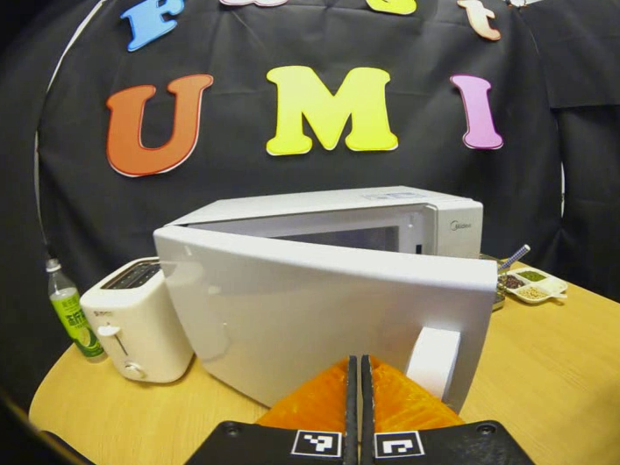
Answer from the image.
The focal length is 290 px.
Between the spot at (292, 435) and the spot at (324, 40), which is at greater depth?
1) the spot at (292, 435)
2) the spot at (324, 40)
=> 2
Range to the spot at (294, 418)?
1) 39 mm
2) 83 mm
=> 2
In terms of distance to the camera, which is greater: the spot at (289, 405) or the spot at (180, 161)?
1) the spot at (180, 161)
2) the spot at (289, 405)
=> 1
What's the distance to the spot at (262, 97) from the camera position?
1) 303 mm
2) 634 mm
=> 2
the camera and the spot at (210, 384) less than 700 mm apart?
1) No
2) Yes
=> 2
